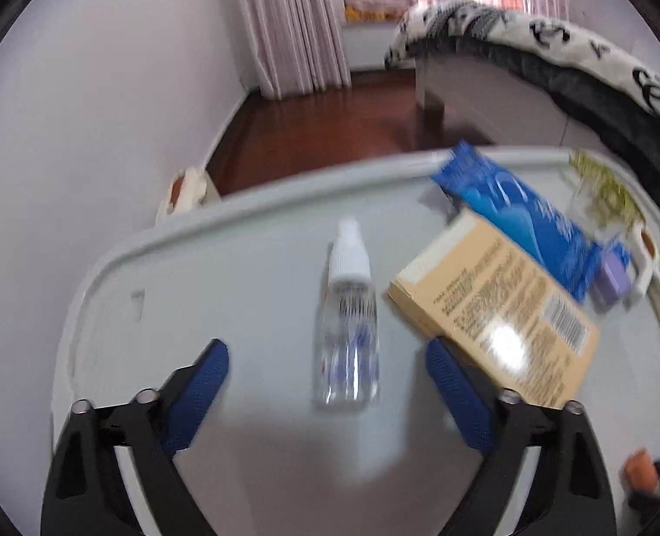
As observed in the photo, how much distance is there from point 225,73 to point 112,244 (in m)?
1.172

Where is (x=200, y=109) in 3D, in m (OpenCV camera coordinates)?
(-0.488, -0.601, 0.796)

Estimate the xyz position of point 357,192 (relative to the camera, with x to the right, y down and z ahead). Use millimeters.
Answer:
(18, -51, 175)

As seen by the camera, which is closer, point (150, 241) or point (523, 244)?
point (523, 244)

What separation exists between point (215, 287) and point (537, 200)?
0.196m

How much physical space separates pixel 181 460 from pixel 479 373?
0.137 meters

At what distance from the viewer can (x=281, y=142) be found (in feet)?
3.517

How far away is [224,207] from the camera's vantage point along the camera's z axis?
7.18 inches

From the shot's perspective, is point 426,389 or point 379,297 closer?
point 426,389

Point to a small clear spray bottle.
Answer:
(348, 332)

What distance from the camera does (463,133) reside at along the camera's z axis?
3.091 ft

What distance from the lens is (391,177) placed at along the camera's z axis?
6.88 inches

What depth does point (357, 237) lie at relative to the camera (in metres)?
0.131

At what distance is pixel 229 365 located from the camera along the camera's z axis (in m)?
0.119

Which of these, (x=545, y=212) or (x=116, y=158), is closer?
(x=545, y=212)

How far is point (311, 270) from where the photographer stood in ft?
0.480

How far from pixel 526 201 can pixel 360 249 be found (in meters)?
0.100

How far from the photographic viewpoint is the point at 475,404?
6.7 cm
